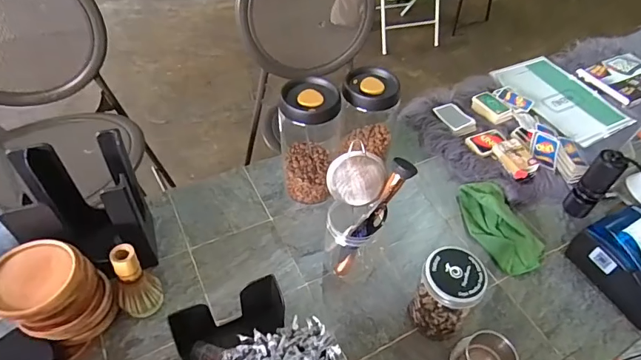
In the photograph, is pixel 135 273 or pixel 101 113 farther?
pixel 101 113

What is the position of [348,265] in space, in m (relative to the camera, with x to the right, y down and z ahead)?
(0.047, 0.142, 0.706)

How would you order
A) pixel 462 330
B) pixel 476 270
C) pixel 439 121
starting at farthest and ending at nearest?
pixel 439 121
pixel 462 330
pixel 476 270

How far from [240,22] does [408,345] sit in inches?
38.39

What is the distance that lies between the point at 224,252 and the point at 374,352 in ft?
0.990

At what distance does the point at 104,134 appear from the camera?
0.657m

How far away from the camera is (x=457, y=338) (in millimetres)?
649

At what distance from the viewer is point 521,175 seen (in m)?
0.866

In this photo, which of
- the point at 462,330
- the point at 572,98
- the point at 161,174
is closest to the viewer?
the point at 462,330

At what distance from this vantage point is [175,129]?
7.992ft

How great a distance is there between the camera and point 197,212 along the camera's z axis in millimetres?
817

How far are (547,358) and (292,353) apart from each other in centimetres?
45.5

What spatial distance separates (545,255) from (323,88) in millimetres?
515

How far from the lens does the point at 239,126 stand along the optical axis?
249.7 centimetres

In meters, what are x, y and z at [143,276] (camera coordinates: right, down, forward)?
(-0.250, 0.138, 0.633)

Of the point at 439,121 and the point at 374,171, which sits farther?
the point at 439,121

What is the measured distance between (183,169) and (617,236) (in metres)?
2.008

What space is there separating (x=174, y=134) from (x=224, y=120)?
0.926ft

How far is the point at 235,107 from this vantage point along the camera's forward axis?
8.427ft

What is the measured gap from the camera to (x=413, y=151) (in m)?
0.964

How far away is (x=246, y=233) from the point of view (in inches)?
30.92

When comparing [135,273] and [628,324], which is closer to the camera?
[135,273]

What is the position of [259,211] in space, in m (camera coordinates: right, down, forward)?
(-0.115, 0.059, 0.824)
